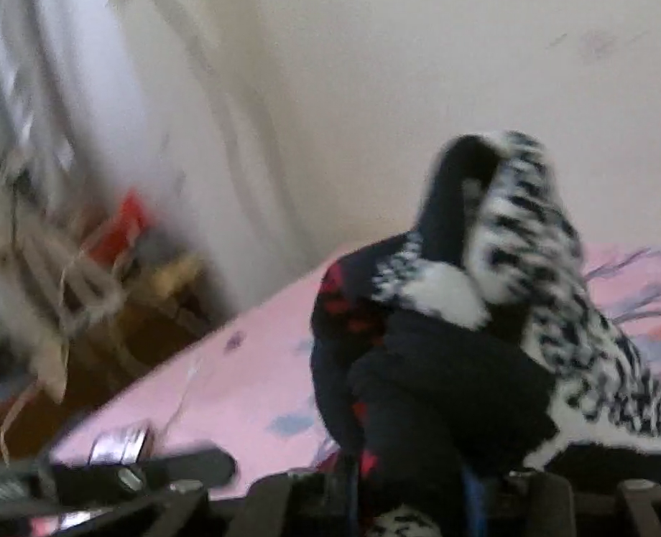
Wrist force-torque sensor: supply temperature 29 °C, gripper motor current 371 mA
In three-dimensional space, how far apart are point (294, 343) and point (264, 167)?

35.3 cm

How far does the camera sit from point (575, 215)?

49.1 cm

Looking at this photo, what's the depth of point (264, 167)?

80.7 cm

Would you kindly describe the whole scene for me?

A crumpled piece of fabric, dark on one side and black-and-white patterned on another, with some red patches, rests on a pink patterned cover beside a pale wall. On the left, a blurry stand or rack holds assorted items, including something bright red. Dark gripper parts are visible along the bottom edge.

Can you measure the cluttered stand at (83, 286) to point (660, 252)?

75.3 cm

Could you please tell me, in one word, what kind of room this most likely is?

Bedroom

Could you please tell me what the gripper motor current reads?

It reads 371 mA.

